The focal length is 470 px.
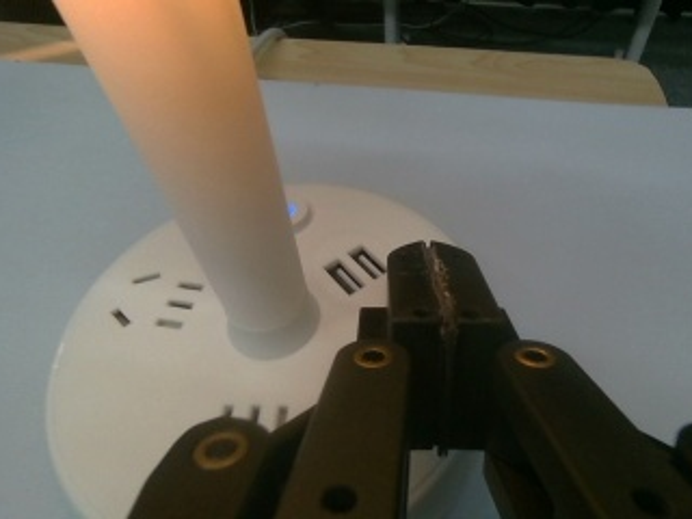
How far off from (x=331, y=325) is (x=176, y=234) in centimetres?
6.2

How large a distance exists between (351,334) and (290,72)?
25.5 cm

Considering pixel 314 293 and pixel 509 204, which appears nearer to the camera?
pixel 314 293

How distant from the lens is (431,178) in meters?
0.208

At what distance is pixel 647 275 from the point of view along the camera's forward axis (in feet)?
0.534

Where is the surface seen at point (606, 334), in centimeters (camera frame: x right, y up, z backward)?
(8.6, -2.5, -14.9)

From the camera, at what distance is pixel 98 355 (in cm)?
12.5

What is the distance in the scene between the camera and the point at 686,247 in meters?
0.169

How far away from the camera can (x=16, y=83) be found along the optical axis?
0.978 ft

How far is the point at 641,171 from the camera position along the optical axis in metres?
0.200

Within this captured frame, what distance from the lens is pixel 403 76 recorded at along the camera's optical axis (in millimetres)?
312

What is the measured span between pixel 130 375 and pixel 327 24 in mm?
1843

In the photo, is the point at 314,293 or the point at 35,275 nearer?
the point at 314,293

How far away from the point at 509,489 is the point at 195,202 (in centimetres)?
6.8

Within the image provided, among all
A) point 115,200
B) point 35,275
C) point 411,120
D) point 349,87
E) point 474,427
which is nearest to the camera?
point 474,427

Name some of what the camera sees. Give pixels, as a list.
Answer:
- small blue light (295, 210)

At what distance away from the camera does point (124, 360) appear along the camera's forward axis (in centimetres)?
12.3

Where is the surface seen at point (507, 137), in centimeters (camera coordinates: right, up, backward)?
(7.9, 6.0, -22.5)
